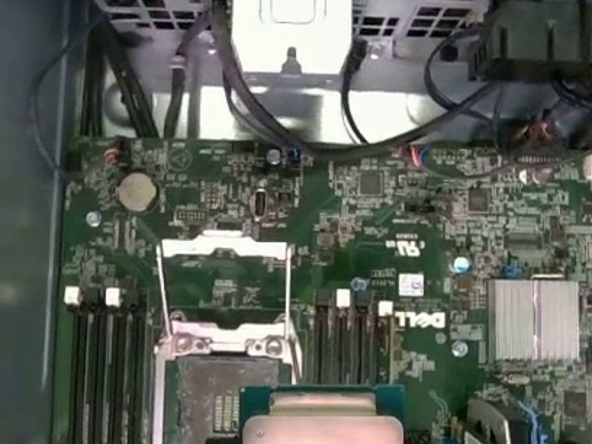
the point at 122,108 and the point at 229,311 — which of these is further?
the point at 122,108

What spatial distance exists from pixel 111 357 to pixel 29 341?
0.041 metres

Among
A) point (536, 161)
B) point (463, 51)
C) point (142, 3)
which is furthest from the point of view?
point (463, 51)

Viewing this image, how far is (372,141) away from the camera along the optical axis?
323 millimetres

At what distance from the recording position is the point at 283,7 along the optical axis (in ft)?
0.758

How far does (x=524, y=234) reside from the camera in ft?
1.011

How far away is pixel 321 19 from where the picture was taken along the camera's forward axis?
0.231 m

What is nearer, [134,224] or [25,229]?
[25,229]

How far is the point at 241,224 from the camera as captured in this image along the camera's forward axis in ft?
1.001

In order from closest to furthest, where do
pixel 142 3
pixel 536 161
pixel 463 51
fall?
1. pixel 142 3
2. pixel 536 161
3. pixel 463 51

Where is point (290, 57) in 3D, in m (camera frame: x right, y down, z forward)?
(-0.002, -0.066, 0.230)

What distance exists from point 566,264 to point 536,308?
3.2cm

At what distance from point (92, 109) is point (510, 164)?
23.0cm

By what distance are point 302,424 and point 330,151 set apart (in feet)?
0.568

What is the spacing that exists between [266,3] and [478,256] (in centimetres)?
16.9

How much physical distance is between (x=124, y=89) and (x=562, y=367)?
0.280 m

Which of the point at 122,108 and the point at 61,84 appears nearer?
the point at 61,84

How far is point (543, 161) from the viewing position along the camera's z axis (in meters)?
0.309

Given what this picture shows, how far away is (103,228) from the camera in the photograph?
11.92 inches

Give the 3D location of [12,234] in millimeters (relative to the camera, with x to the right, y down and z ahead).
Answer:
(-125, 5, 251)

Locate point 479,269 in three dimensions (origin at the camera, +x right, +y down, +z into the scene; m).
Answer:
(0.097, 0.025, 0.306)

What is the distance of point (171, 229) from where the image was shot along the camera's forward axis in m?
0.304

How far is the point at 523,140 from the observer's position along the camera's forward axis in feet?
1.009
